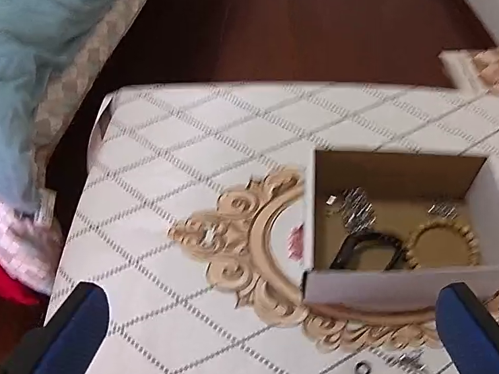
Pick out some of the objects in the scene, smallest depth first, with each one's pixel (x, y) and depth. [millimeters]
black bracelet: [343, 260], 342 mm
yellow beaded bracelet: [457, 225], 374 mm

